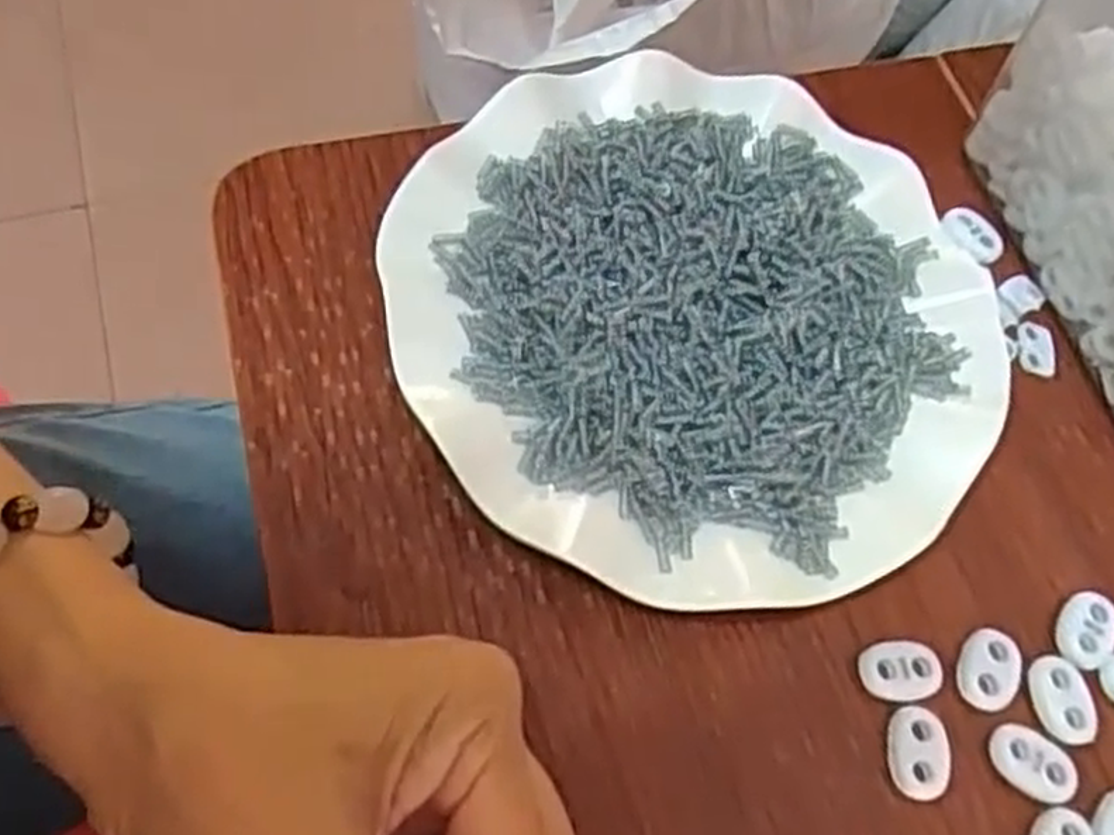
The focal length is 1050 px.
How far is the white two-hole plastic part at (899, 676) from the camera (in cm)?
29.1
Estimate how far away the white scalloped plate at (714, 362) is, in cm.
32.7
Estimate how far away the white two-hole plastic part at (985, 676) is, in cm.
29.2
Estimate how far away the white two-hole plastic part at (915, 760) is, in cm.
28.1
